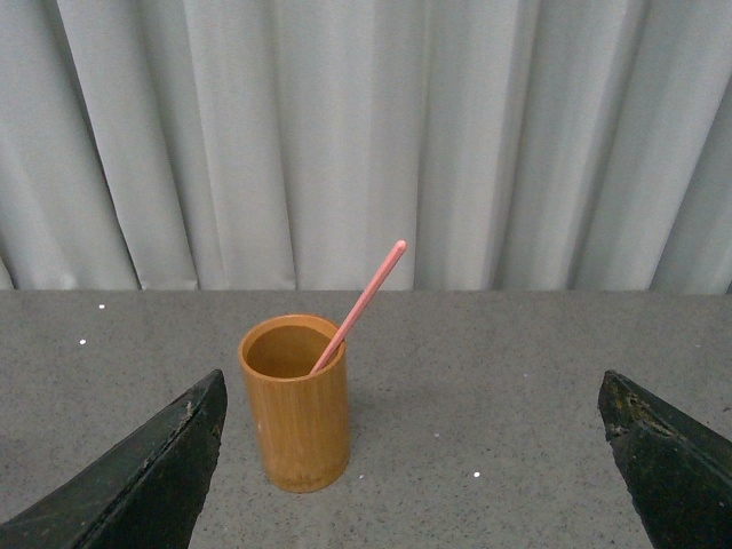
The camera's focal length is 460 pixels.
In the tool frame, the holder located at (295, 402) is offset from the fingertips by 59 millimeters to the left, 169 millimeters down and 163 millimeters forward.
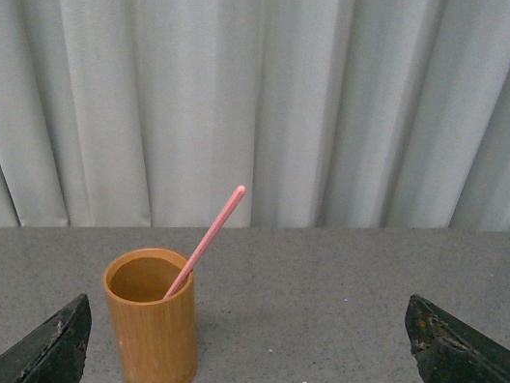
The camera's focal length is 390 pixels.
In the tool frame, the holder located at (153, 324) is offset from the fingertips by 56 millimeters to the left, 171 millimeters down and 161 millimeters forward.
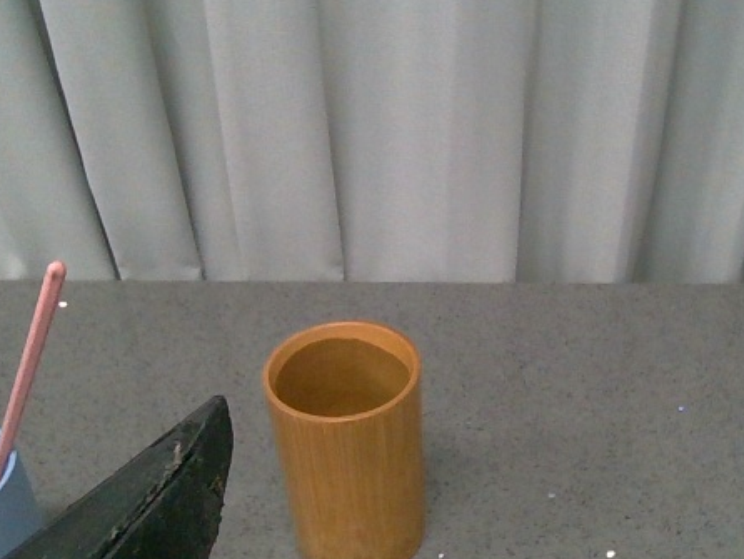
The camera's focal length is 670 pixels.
In the tool frame, the holder located at (344, 448) is offset from the fingertips by 53 millimeters to the left, 170 millimeters down and 160 millimeters forward.
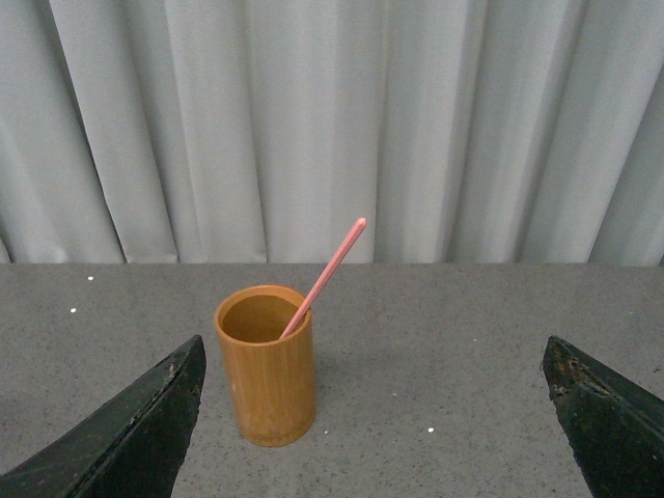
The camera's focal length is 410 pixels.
In the tool frame, the holder located at (267, 363) is offset from the fingertips by 60 millimeters to the left, 168 millimeters down and 163 millimeters forward.
